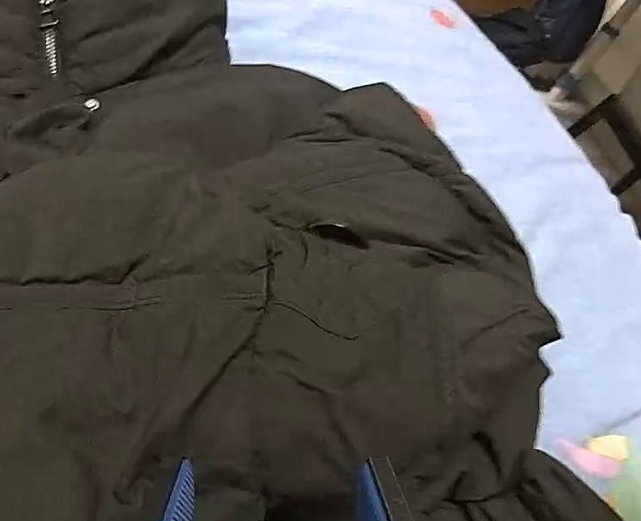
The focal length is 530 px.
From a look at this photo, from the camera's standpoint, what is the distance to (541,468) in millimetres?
260

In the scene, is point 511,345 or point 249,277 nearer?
point 249,277

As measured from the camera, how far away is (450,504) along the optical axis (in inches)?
9.12

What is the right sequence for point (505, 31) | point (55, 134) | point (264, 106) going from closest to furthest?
point (55, 134) → point (264, 106) → point (505, 31)

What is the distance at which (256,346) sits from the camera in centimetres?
18.9

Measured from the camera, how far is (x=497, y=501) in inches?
9.30

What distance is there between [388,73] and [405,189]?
0.286 meters

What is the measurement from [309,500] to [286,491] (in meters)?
0.010

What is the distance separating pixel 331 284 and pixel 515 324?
0.095m

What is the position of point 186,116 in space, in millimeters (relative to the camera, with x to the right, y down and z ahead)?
(-81, -91, 312)

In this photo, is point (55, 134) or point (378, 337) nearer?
point (378, 337)

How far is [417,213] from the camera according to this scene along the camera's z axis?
0.870 ft

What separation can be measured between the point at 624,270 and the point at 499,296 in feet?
1.115

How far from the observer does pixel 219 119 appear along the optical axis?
320 millimetres

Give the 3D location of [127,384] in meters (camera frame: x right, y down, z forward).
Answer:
(-0.065, 0.041, 0.165)

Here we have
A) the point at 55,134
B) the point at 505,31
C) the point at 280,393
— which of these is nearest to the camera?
the point at 280,393

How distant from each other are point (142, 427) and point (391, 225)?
0.148 meters

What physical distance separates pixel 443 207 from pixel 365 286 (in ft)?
0.290

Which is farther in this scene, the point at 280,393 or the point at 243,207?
the point at 243,207

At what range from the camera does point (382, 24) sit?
58.5 centimetres

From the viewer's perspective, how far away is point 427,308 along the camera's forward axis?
22.0 cm

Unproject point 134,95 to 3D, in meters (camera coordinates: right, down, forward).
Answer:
(-0.117, -0.110, 0.315)

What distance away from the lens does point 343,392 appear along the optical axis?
19.1 cm
